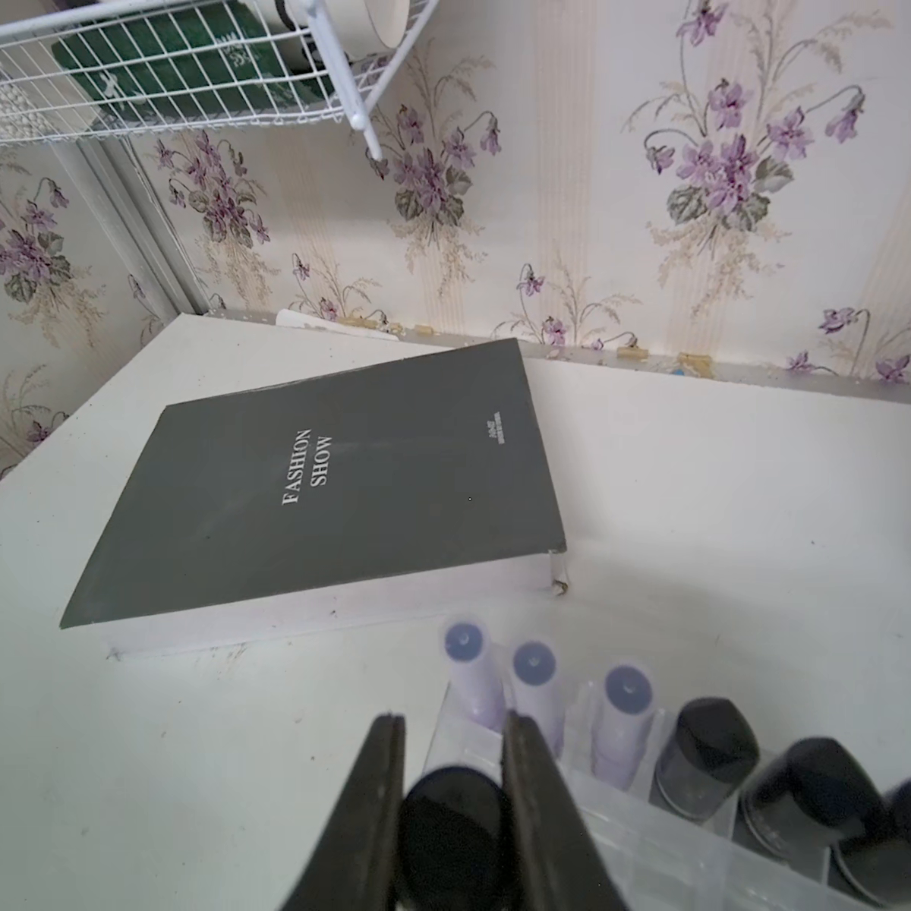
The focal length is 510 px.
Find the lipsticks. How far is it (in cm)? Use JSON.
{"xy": [627, 710], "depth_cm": 13.9}
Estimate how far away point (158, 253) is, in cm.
54.6
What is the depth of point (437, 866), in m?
0.071
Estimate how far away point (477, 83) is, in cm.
34.8
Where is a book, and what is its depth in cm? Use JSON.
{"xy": [327, 505], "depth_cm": 29.4}
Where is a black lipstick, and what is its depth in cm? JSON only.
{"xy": [449, 828], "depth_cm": 7.4}
